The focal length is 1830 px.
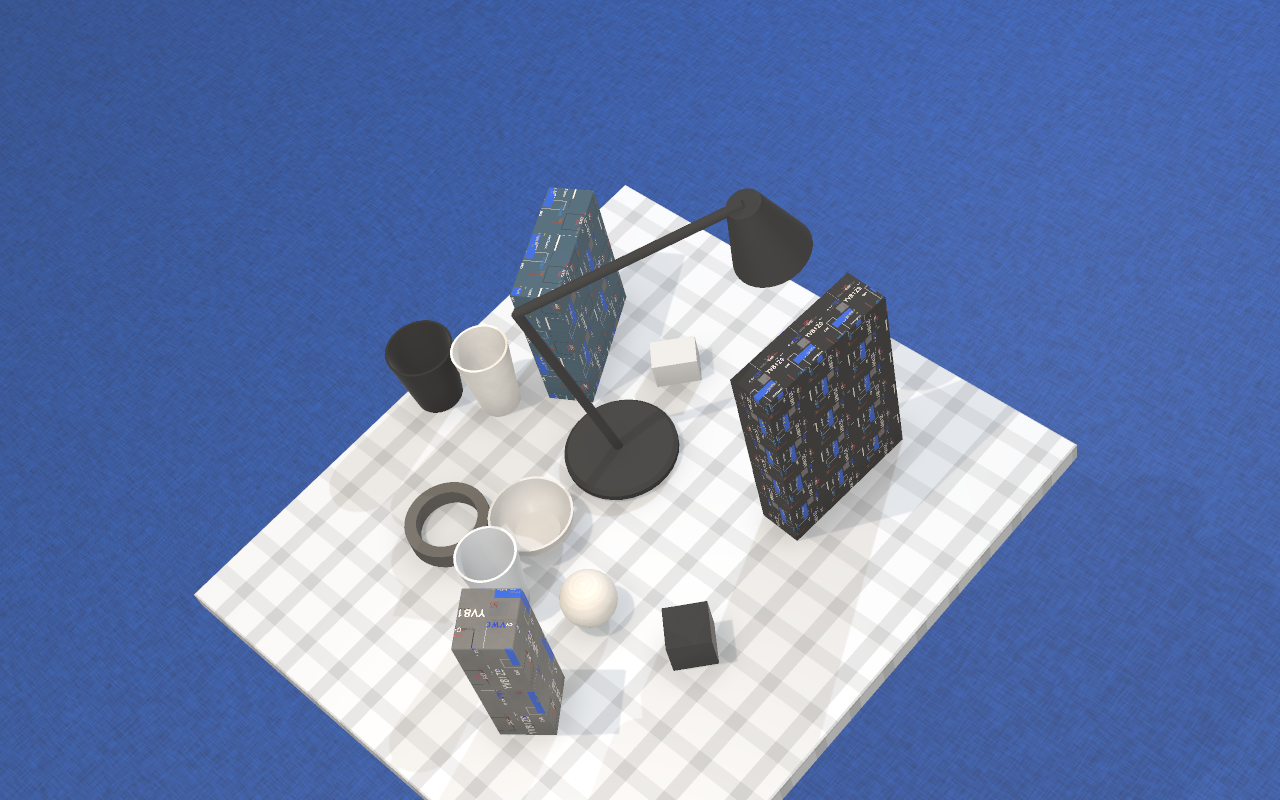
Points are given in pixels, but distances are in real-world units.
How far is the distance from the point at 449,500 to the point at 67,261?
158.1 cm

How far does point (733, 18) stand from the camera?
3.54 meters

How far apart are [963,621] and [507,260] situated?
108.7 centimetres

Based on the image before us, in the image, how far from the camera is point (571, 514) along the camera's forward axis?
2133 mm

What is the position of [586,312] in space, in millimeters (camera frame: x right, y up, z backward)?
(-65, 106, -2215)

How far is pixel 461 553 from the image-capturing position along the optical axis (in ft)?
6.77

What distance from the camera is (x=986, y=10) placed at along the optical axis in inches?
134.79

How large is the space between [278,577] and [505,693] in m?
0.41

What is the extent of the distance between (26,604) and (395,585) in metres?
1.14

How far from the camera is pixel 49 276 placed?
11.405ft

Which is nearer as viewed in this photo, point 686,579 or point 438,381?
point 686,579

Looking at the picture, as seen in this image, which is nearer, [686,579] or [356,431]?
[686,579]

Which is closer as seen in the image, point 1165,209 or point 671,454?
point 671,454

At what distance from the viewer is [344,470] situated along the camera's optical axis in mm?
2286

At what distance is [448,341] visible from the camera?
2272 millimetres

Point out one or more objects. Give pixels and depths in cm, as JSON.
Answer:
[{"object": "bowl", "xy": [533, 514], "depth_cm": 219.0}, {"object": "cup", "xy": [487, 368], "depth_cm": 219.5}]

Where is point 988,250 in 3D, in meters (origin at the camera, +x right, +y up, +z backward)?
(0.591, 0.253, -3.099)

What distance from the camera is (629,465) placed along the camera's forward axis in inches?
86.18
